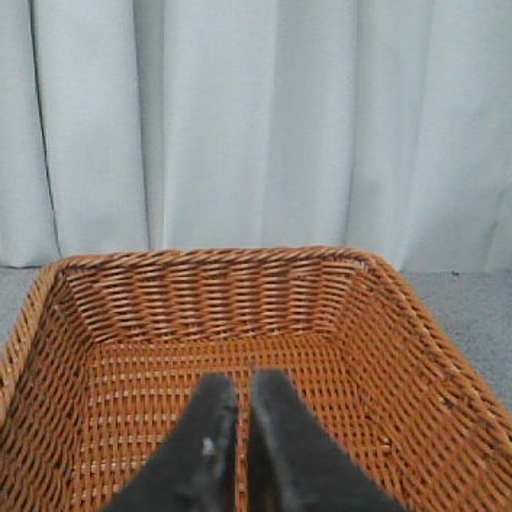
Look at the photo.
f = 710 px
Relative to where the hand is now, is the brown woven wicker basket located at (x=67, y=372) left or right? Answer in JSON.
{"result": "left"}
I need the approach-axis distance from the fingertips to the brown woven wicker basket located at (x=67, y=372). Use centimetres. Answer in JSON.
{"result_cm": 28.7}
